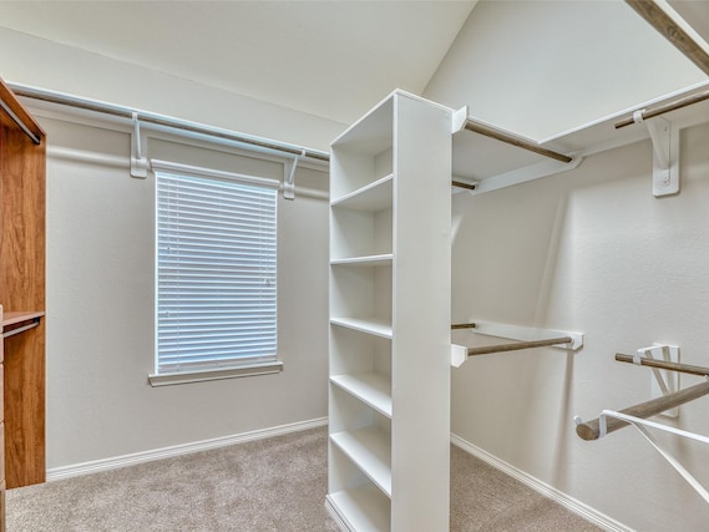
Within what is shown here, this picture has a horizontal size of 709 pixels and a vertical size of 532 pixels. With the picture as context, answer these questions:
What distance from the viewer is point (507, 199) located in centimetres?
214

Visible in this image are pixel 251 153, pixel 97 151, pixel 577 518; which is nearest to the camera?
pixel 577 518

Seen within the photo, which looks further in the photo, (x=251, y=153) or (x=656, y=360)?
(x=251, y=153)

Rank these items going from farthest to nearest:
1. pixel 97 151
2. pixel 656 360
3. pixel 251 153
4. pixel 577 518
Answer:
pixel 251 153, pixel 97 151, pixel 577 518, pixel 656 360

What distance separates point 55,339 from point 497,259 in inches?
105

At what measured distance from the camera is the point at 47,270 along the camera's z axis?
196cm

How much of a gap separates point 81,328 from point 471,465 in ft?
8.25

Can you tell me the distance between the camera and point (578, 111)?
183 cm

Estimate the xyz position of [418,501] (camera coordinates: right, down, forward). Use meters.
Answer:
(0.25, 0.93, 1.39)

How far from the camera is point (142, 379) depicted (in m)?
2.19

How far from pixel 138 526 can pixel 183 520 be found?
0.65 feet

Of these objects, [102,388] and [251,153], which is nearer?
[102,388]

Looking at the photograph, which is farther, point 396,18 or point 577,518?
point 396,18

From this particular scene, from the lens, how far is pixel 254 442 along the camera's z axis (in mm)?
2470

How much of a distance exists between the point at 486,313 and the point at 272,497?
1.64 meters

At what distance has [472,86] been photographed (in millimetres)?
2412

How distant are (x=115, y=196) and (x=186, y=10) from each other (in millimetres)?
1168

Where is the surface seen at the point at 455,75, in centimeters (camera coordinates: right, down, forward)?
(73, -138, 255)

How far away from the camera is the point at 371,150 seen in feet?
6.30

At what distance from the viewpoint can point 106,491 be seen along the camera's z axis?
6.16 ft

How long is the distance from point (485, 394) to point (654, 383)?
0.95 meters

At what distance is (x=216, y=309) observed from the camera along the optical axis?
2421mm

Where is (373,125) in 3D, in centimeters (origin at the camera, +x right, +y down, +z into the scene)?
(8, -64, 160)
